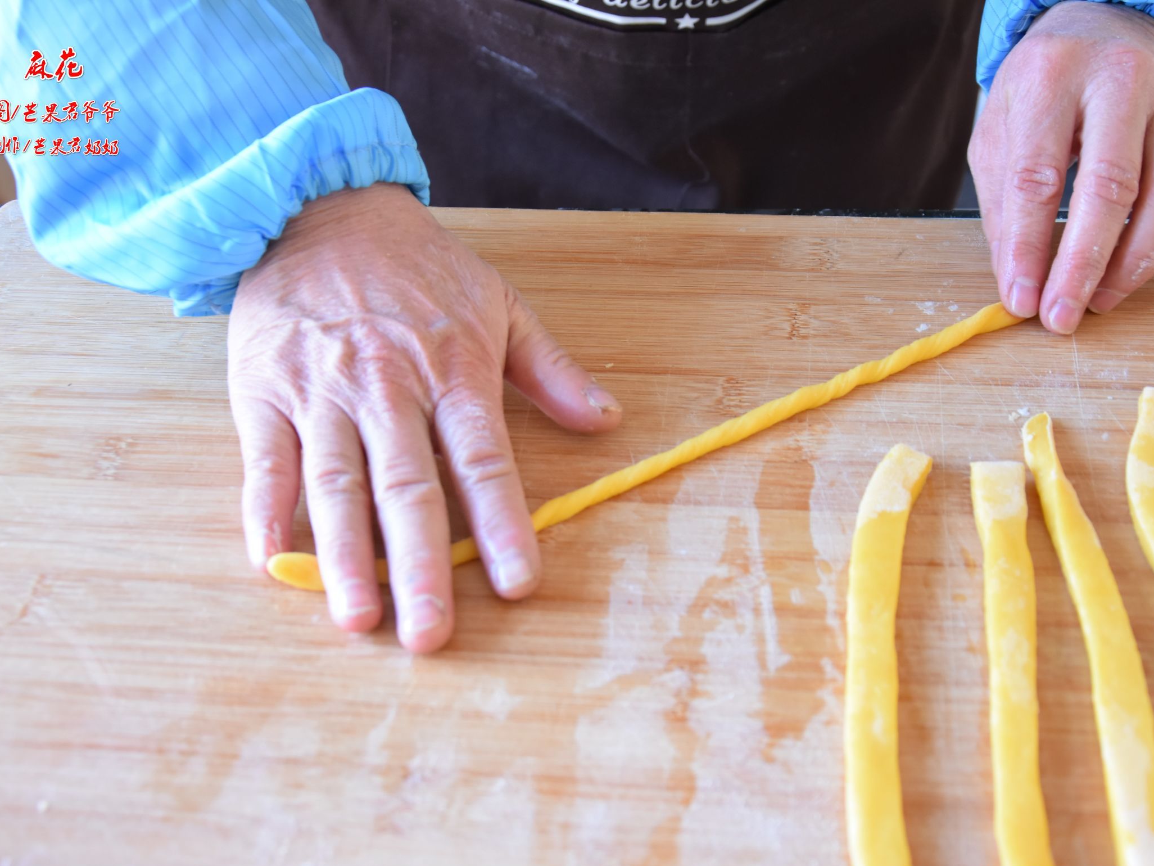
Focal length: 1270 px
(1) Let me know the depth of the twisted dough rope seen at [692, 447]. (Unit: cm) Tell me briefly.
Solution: The twisted dough rope seen at [692, 447] appears at a camera distance of 45.6cm.
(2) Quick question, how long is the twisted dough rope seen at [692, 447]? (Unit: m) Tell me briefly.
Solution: The estimated length of the twisted dough rope seen at [692, 447] is 0.280m.
